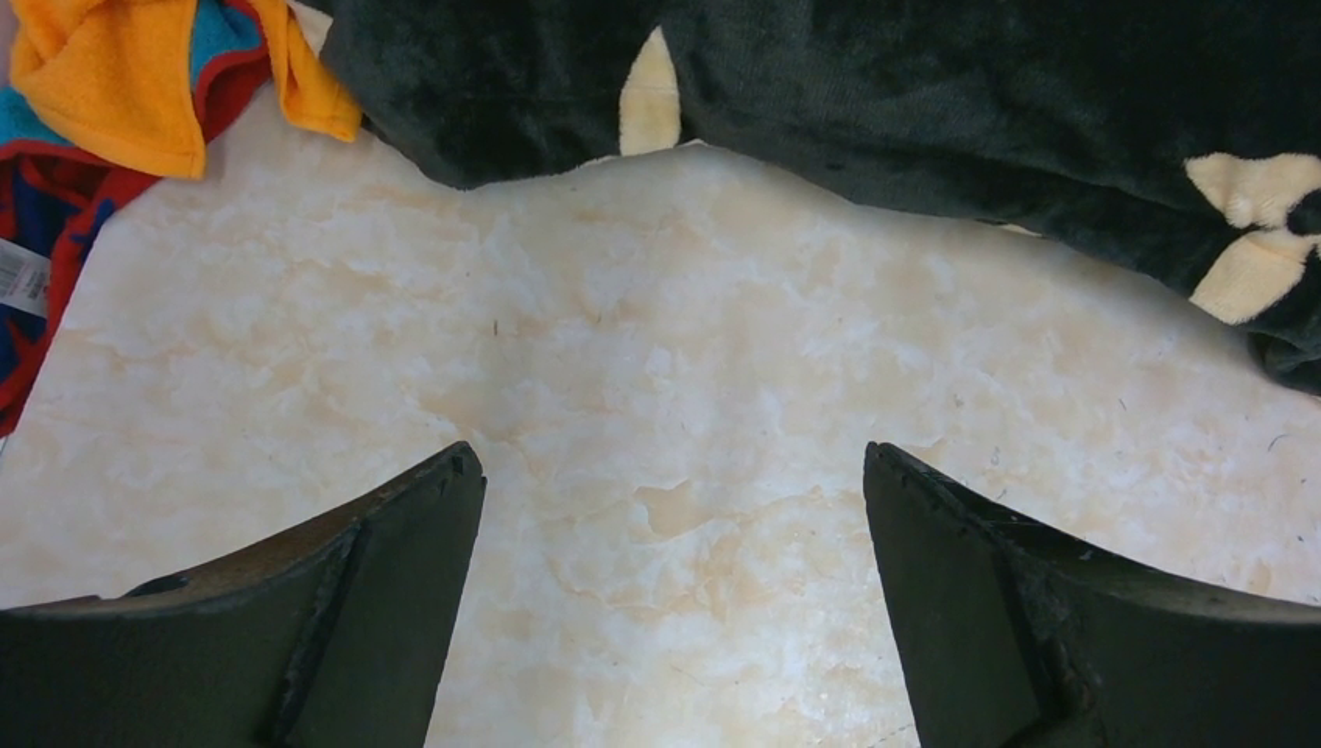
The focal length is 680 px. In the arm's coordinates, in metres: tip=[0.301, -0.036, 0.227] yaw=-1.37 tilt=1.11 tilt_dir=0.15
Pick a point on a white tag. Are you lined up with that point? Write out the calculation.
White tag: pixel (25, 268)
Going straight down, the gripper lands at: (630, 507)
Offset right in the image ~ -0.318 m
Offset up in the image ~ 0.119 m
Image right, in the arm's axes = (cos(yaw), sin(yaw)) = (cos(-1.37), sin(-1.37)) = (0.199, -0.980)
Image up, in the arm's axes = (-sin(yaw), cos(yaw)) = (0.980, 0.199)
Move = offset right * image right + offset up * image up = -0.318 * (0.199, -0.980) + 0.119 * (0.980, 0.199) = (0.053, 0.335) m
Goal = tip + move = (0.301, -0.036) + (0.053, 0.335) = (0.354, 0.299) m
Length of the move = sqrt(0.053**2 + 0.335**2) = 0.339 m
Lined up (within 0.02 m)? 0.339 >= 0.02, so no
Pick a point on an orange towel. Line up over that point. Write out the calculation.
Orange towel: pixel (98, 55)
Going straight down, the gripper lands at: (630, 507)
Offset right in the image ~ -0.262 m
Offset up in the image ~ 0.208 m
Image right, in the arm's axes = (cos(yaw), sin(yaw)) = (cos(-1.37), sin(-1.37)) = (0.199, -0.980)
Image up, in the arm's axes = (-sin(yaw), cos(yaw)) = (0.980, 0.199)
Move = offset right * image right + offset up * image up = -0.262 * (0.199, -0.980) + 0.208 * (0.980, 0.199) = (0.152, 0.298) m
Goal = tip + move = (0.301, -0.036) + (0.152, 0.298) = (0.453, 0.262) m
Length of the move = sqrt(0.152**2 + 0.298**2) = 0.335 m
Lined up before moving (within 0.02 m)? 0.335 >= 0.02, so no
